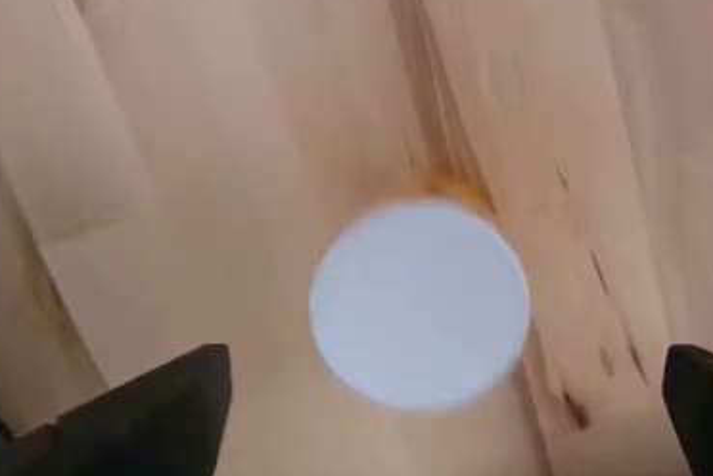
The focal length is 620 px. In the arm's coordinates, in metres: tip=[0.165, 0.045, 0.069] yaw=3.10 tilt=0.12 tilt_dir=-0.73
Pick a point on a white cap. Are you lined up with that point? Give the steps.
White cap: at (420, 285)
Where the gripper would land: (456, 336)
Gap right in the picture ≈ -0.007 m
Gap up in the picture ≈ 0.011 m
Picture right, in the arm's axes = (cos(yaw), sin(yaw)) = (cos(3.10), sin(3.10)) = (-0.999, 0.042)
Picture up, in the arm's axes = (-sin(yaw), cos(yaw)) = (-0.042, -0.999)
Move = gap right × picture right + gap up × picture up = -0.007 × (-0.999, 0.042) + 0.011 × (-0.042, -0.999) = (0.007, -0.011) m
Goal = tip + move = (0.165, 0.045) + (0.007, -0.011) = (0.172, 0.034) m
Distance to move = √(0.007² + (-0.011)²) = 0.013 m
Lined up (within 0.02 m)? 0.013 < 0.02, so yes
